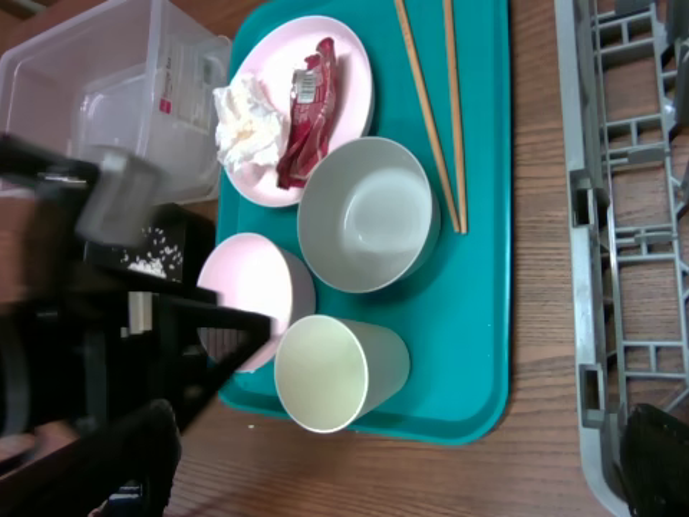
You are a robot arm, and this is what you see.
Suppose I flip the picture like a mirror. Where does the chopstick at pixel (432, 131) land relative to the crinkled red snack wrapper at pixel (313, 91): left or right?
Left.
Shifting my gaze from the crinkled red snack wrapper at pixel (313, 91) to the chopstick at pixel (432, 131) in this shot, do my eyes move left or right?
Right.
